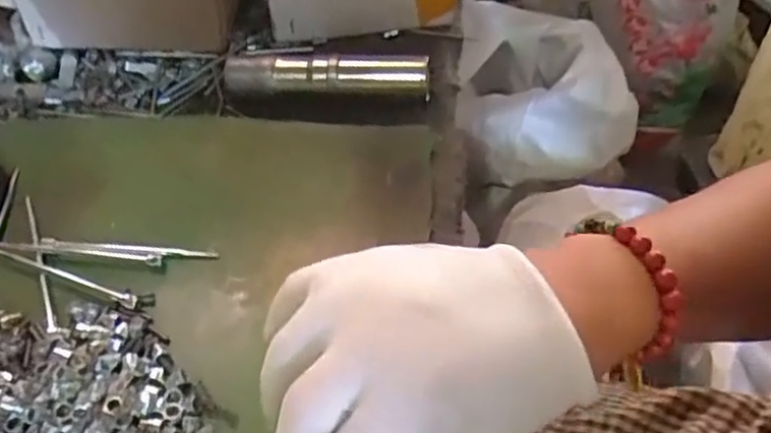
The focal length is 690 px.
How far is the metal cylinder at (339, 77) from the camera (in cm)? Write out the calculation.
Opposite edges: (223, 72), (429, 78)
Actual size ≈ 12.3 cm
Apparent size = √((429 − 223)² + (78 − 72)²) = 206 px
Distance from the camera = focal length × actual size ÷ apparent size = 690 × 12.3 ÷ 206 = 41.2 cm
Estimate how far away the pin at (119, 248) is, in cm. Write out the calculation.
Opposite edges: (41, 241), (219, 256)
Actual size ≈ 9.0 cm
Apparent size = √((219 − 41)² + (256 − 241)²) = 179 px
Distance from the camera = focal length × actual size ÷ apparent size = 690 × 9.0 ÷ 179 = 34.7 cm
